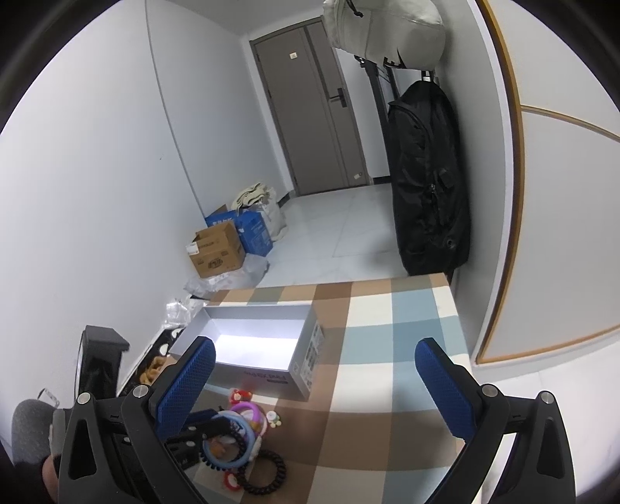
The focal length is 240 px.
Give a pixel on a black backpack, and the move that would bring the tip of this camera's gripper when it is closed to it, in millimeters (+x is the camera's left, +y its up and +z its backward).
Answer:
(422, 175), offset (-196, 211, -258)

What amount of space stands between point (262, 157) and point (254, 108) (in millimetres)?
550

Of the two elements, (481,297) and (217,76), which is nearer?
(481,297)

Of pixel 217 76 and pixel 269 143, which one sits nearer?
pixel 217 76

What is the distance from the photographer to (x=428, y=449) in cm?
14.8

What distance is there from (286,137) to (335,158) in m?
0.584

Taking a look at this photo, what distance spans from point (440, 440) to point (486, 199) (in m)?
0.370

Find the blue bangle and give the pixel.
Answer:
(248, 434)

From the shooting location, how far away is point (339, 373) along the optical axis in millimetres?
254

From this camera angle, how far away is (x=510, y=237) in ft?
0.914

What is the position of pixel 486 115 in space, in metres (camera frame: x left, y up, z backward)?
(-0.249, 0.225, -0.229)

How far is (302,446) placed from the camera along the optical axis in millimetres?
185

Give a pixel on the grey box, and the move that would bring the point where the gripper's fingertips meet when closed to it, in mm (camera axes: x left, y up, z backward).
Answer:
[306, 357], offset (11, -58, -116)

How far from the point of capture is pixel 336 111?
6.580 feet

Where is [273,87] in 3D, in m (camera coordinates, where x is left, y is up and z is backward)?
(0.448, 1.914, -1.954)

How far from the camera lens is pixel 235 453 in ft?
0.596

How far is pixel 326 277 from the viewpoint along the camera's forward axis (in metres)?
1.173

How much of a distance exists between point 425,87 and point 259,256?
1190mm

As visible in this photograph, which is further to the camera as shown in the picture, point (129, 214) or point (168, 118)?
point (168, 118)

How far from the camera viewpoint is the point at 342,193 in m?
2.334
